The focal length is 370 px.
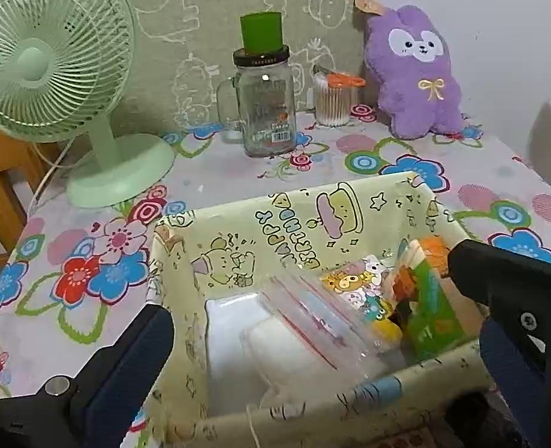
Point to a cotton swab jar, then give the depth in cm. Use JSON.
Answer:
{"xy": [336, 96], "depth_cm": 51.0}

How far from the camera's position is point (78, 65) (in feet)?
1.00

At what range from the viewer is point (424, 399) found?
0.16 meters

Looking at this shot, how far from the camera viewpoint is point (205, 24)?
49.8 centimetres

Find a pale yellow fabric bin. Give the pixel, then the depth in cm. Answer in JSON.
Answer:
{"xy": [261, 240], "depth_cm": 26.8}

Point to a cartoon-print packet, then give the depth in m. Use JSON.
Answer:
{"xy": [360, 288], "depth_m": 0.266}

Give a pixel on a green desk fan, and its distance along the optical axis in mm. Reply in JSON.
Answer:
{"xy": [51, 54], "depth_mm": 284}

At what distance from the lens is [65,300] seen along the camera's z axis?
331mm

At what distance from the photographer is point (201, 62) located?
53.4 centimetres

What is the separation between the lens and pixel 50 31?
271 mm

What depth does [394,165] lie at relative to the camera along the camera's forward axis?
44.6 centimetres

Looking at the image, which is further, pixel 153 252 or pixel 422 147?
pixel 422 147

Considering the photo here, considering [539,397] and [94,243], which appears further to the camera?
[94,243]

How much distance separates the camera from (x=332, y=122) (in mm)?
546

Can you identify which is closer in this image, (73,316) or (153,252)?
(153,252)

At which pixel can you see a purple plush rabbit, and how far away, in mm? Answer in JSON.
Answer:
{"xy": [414, 72], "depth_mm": 463}

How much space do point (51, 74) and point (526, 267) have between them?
1.302 ft

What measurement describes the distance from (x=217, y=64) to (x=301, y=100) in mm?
154

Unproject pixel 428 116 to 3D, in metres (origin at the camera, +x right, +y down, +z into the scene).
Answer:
(0.213, -0.152, 0.473)

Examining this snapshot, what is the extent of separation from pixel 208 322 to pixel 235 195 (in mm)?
184

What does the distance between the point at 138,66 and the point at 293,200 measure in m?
0.42

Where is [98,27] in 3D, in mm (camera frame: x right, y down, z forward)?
(-180, -185, 294)
